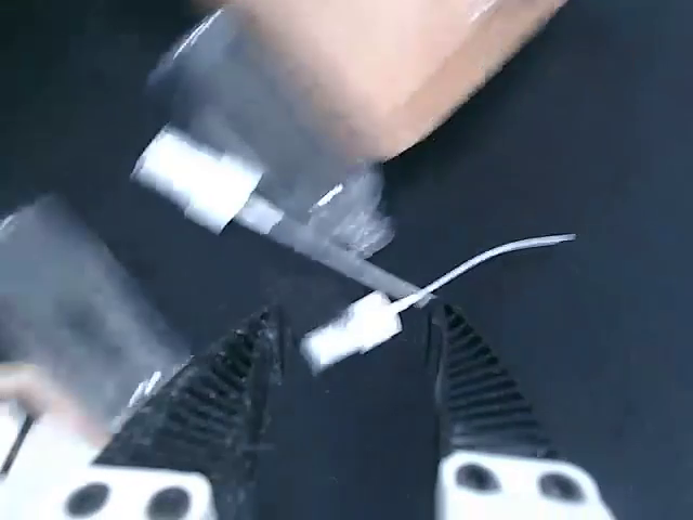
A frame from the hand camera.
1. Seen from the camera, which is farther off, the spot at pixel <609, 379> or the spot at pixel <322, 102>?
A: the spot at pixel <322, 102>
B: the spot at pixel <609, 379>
B
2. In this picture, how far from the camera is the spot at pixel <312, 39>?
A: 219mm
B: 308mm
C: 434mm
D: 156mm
A
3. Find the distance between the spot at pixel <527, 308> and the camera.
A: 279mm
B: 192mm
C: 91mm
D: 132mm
A
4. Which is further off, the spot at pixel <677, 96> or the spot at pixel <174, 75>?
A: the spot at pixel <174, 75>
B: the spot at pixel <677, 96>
B
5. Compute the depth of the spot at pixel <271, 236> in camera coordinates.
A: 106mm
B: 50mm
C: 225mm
C
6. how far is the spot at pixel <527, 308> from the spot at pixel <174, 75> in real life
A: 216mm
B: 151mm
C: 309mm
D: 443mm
A
